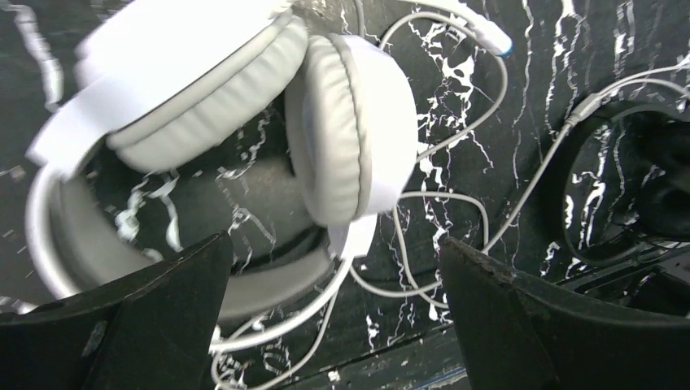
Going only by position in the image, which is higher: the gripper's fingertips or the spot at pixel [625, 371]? the gripper's fingertips
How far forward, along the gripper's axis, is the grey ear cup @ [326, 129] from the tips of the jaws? approximately 4.2 cm
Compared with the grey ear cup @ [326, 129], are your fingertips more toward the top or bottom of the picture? bottom
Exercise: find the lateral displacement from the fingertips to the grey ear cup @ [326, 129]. 0.3 cm to the left
